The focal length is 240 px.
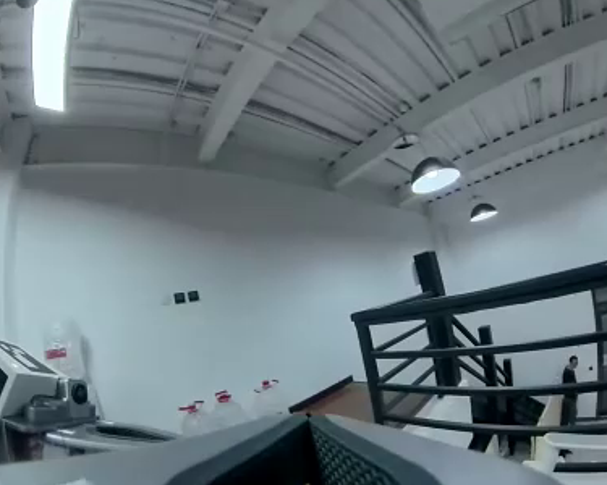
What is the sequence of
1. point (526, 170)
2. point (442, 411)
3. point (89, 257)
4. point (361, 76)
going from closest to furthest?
point (442, 411) → point (89, 257) → point (361, 76) → point (526, 170)

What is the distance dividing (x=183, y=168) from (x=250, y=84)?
1066 mm

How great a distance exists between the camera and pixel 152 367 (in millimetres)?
1621

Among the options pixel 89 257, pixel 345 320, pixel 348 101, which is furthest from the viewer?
pixel 345 320

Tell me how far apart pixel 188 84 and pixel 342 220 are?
2527 mm

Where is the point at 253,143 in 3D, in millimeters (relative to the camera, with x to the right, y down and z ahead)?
(-587, -1184, 2880)

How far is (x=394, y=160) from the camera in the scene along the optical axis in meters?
3.893

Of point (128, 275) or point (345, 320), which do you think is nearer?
point (128, 275)

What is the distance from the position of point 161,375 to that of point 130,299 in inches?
26.09

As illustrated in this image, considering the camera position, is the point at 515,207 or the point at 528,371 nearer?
the point at 528,371

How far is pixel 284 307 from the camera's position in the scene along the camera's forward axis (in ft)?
8.390

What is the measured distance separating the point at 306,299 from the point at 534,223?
5.183 metres

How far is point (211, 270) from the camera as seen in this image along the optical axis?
7.301 ft

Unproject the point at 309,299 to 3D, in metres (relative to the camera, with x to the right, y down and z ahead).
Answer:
(0.073, 0.663, 2.794)

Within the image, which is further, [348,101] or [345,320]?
[345,320]

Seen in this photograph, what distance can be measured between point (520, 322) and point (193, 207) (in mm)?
6299

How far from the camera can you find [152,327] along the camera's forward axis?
1.747 meters

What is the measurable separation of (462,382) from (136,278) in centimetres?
295.9

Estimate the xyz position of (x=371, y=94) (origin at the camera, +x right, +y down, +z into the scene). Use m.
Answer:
(0.694, -1.595, 2.458)

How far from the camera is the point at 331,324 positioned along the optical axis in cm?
286.9

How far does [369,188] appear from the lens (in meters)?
4.413

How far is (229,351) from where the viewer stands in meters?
2.042

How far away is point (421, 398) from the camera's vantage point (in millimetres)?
1416
